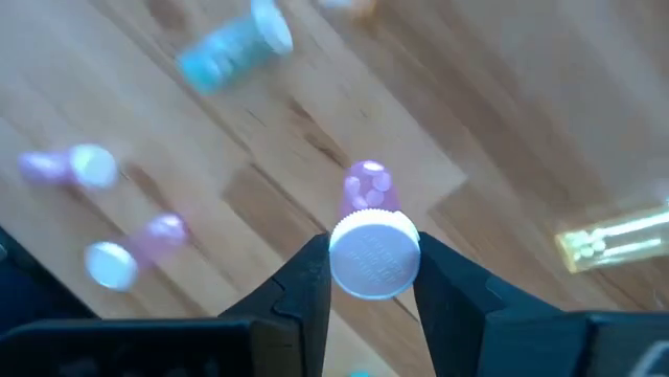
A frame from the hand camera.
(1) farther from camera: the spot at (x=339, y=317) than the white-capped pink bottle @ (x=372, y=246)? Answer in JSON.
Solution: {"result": true}
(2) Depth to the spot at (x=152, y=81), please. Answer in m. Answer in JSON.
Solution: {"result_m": 0.224}
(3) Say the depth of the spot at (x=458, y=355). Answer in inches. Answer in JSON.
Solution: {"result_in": 2.8}
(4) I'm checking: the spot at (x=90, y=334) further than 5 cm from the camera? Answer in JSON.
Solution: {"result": false}
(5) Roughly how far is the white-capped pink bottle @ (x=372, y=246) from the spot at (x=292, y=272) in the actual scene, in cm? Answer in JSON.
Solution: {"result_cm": 2.4}
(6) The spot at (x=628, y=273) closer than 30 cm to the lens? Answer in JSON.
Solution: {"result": true}
